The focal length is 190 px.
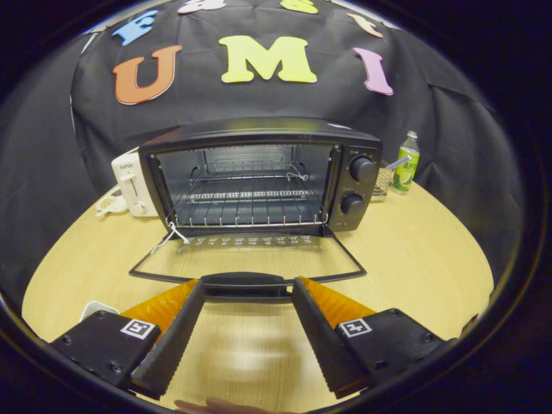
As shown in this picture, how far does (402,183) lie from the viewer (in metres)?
0.41

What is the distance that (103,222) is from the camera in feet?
0.99

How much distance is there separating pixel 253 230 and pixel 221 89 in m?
0.57

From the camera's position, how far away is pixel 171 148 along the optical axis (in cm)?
18.6

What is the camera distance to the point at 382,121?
61.9 centimetres

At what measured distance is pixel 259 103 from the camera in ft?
1.80

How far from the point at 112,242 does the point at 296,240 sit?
341 mm

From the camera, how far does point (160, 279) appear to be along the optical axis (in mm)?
197

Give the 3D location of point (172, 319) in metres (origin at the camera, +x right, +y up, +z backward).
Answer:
(-0.054, -0.071, -0.073)

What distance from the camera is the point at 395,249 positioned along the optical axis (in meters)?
0.26

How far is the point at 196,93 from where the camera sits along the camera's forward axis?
499 millimetres

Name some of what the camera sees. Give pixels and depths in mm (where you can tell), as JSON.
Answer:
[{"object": "white string", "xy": [183, 237]}, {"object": "wire rack", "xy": [249, 215]}, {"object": "white toaster", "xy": [133, 184], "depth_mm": 276}, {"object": "black toaster oven", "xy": [255, 135], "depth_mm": 192}, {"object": "green bottle", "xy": [408, 167]}, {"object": "small wire holder", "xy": [382, 183]}]

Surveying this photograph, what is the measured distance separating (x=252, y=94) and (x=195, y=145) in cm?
49.9

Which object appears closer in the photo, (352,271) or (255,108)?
(352,271)

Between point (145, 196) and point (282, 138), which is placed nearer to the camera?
point (282, 138)

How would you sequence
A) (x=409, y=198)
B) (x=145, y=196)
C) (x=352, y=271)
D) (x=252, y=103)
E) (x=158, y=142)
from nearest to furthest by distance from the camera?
(x=158, y=142)
(x=352, y=271)
(x=145, y=196)
(x=409, y=198)
(x=252, y=103)

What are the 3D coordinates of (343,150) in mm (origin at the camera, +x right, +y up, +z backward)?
(83, 78, -208)

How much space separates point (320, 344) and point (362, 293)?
15.7 centimetres
